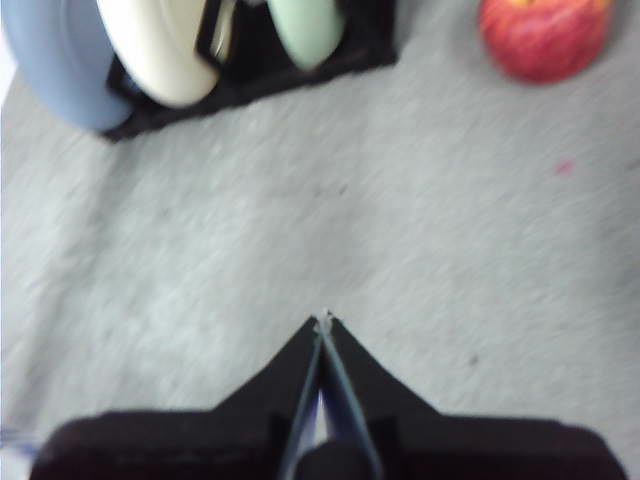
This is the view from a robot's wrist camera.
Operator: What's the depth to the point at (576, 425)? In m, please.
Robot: 0.241
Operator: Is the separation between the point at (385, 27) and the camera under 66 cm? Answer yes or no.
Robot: Yes.
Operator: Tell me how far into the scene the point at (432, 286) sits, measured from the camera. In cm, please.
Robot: 30.5
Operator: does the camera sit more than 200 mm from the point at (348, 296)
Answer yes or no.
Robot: Yes.
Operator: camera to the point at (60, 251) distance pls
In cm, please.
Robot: 57.5
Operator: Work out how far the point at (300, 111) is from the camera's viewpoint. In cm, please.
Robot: 42.5
